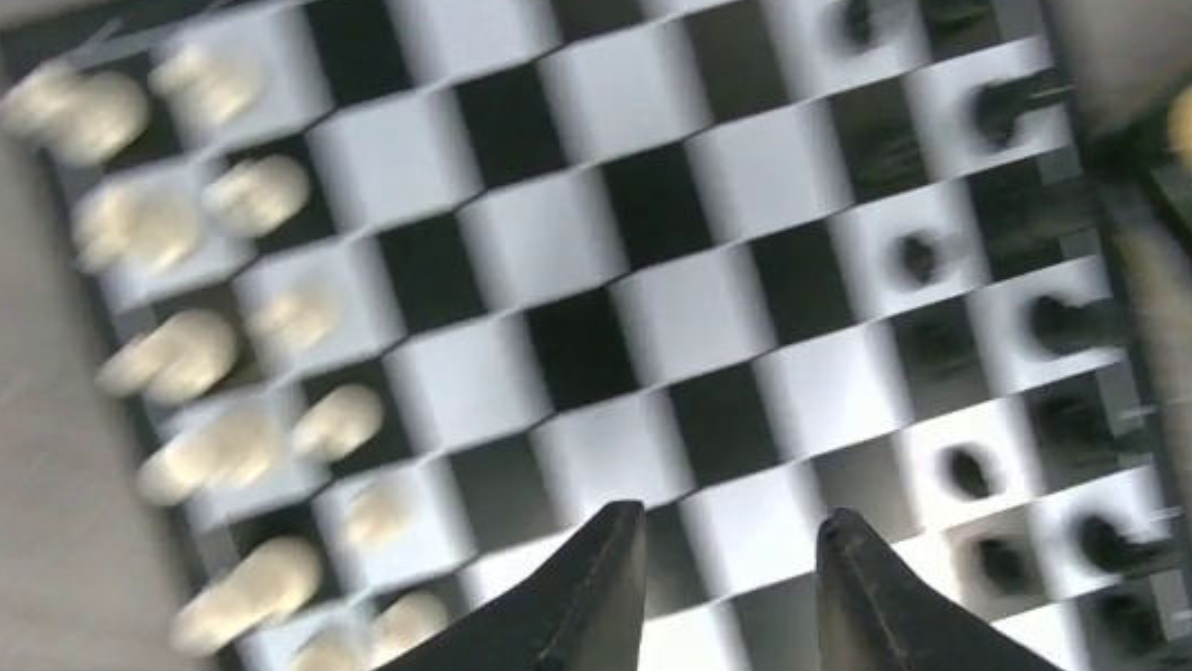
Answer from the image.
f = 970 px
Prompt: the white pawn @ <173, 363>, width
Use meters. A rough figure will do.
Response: ~0.02 m.

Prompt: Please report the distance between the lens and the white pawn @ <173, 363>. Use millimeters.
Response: ~254 mm.

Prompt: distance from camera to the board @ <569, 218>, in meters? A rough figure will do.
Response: ~0.26 m.

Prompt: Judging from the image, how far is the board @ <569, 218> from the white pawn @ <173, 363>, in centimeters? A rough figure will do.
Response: ~11 cm.

